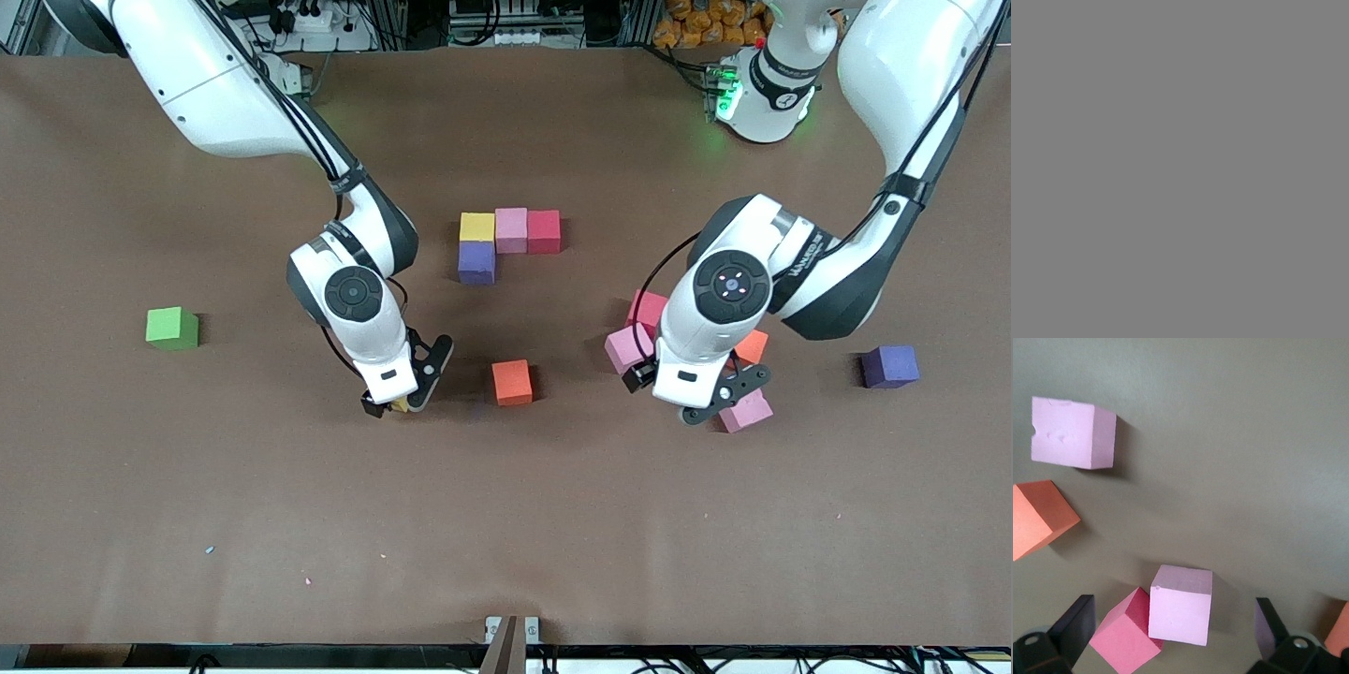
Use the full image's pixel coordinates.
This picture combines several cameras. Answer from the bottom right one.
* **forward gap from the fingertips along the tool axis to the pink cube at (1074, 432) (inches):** 4.1
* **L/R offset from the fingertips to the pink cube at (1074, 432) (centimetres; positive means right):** -10.1
